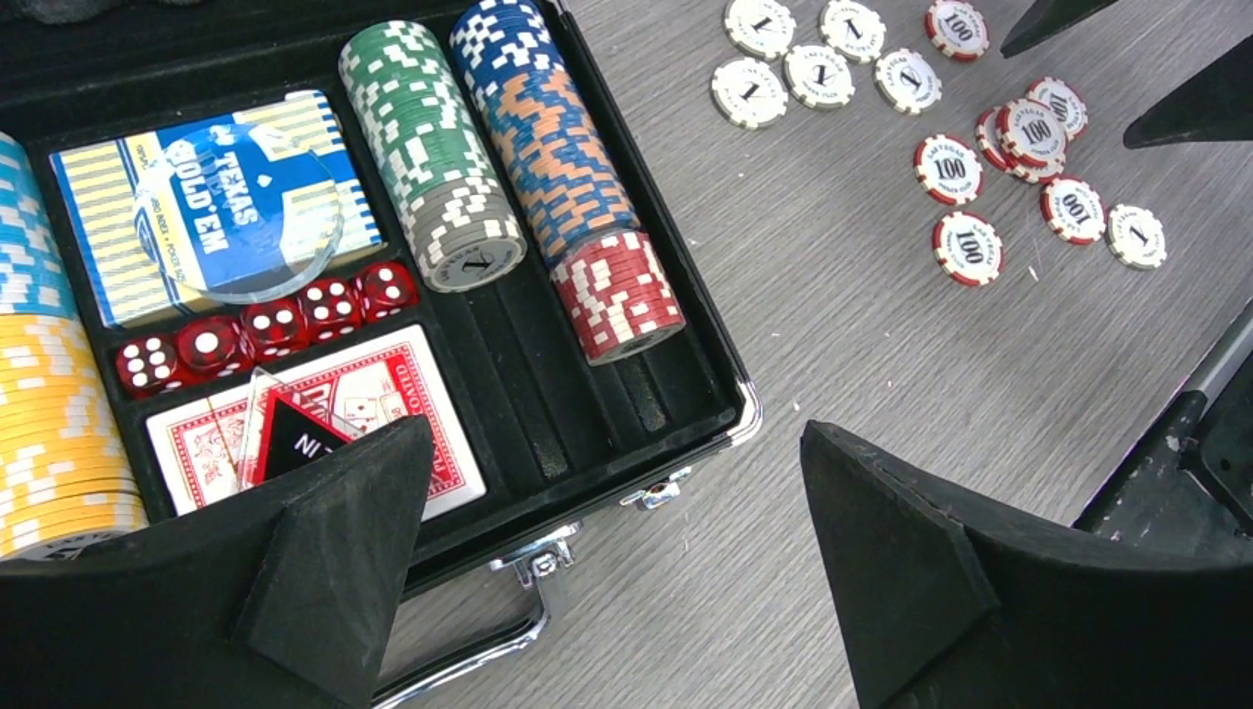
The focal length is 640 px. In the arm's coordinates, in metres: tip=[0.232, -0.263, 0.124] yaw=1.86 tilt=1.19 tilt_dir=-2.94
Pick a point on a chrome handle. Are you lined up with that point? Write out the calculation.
Chrome handle: pixel (545, 554)
Going straight down, the gripper lands at: (571, 473)
Error right in the image: about -0.008 m
Error up in the image: about -0.026 m
Image right, in the arm's axes = (cos(yaw), sin(yaw)) = (cos(1.86), sin(1.86)) = (-0.285, 0.958)
Image up, in the arm's axes = (-sin(yaw), cos(yaw)) = (-0.958, -0.285)
Move = error right * image right + error up * image up = -0.008 * (-0.285, 0.958) + (-0.026) * (-0.958, -0.285) = (0.027, 0.000) m
Target = tip + move = (0.232, -0.263) + (0.027, 0.000) = (0.259, -0.263) m
Length of the move = sqrt(0.027^2 + 0.000^2) = 0.027 m
Lined up (within 0.02 m)? 0.027 >= 0.02, so no
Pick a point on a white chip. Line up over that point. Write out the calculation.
White chip: pixel (816, 67)
Going straight down, the gripper lands at: (571, 473)
Error right in the image: about 0.124 m
Error up in the image: about 0.213 m
Image right, in the arm's axes = (cos(yaw), sin(yaw)) = (cos(1.86), sin(1.86)) = (-0.285, 0.958)
Image up, in the arm's axes = (-sin(yaw), cos(yaw)) = (-0.958, -0.285)
Move = error right * image right + error up * image up = 0.124 * (-0.285, 0.958) + 0.213 * (-0.958, -0.285) = (-0.239, 0.058) m
Target = tip + move = (0.232, -0.263) + (-0.239, 0.058) = (-0.007, -0.205) m
Length of the move = sqrt((-0.239)^2 + 0.058^2) = 0.246 m
Lined up before moving (within 0.02 m)? 0.246 >= 0.02, so no
